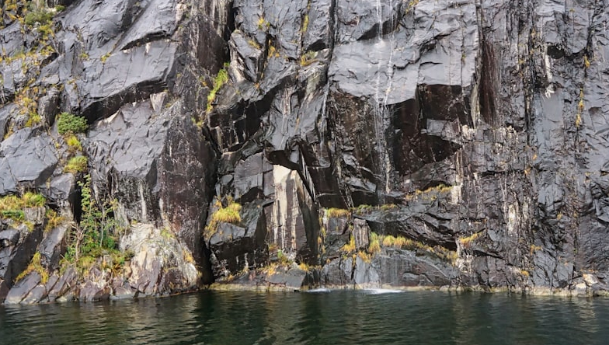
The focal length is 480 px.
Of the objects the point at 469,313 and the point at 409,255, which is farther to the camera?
the point at 409,255

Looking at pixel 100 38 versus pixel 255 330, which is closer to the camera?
pixel 255 330

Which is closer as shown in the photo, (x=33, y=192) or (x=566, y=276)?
(x=566, y=276)

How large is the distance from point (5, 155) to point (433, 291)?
79.2 feet

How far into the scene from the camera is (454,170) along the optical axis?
24.1 meters

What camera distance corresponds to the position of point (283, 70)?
2823cm

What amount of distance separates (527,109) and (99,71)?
24703mm

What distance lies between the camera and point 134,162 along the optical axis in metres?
25.9

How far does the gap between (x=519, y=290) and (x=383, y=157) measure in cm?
894

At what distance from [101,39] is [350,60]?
16.8m

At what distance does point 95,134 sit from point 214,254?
32.7 feet

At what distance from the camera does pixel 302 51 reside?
28.7m

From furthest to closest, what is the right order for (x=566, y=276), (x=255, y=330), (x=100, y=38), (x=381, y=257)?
1. (x=100, y=38)
2. (x=381, y=257)
3. (x=566, y=276)
4. (x=255, y=330)

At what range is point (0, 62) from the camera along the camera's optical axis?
3328 centimetres

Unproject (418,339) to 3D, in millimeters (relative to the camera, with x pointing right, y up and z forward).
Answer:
(3091, -4527, 13212)

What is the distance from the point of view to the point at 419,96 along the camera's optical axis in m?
24.4

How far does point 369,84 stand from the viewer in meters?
25.6

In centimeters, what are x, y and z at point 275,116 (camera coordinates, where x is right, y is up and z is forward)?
(-164, 316, 2753)

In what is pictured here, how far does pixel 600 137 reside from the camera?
22.2m

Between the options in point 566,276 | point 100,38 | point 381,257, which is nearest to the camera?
point 566,276

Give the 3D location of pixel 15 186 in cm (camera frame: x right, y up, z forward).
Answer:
(-1517, -69, 2610)

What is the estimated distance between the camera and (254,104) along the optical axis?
2789cm

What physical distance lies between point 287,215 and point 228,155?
5390 millimetres
